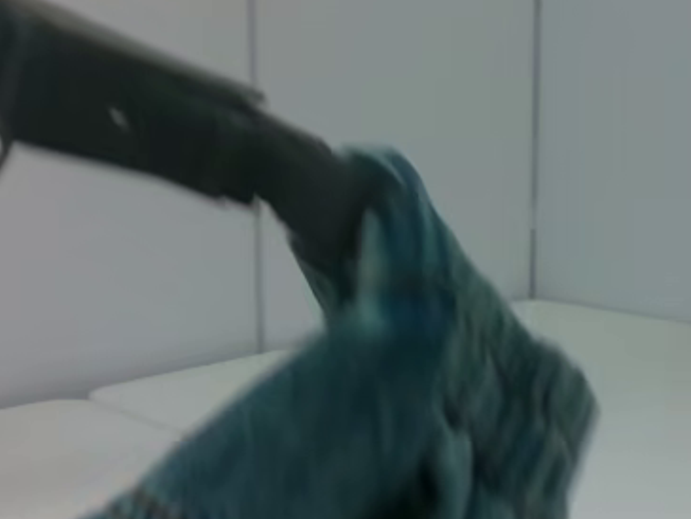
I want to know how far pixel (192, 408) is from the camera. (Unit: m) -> 0.921 meters
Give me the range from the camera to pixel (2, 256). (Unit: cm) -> 89.6 centimeters
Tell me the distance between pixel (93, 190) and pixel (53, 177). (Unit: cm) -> 3.4 centimeters
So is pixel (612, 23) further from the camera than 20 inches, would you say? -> yes
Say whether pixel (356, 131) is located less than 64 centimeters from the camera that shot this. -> no
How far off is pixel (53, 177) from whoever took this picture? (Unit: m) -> 0.908 meters
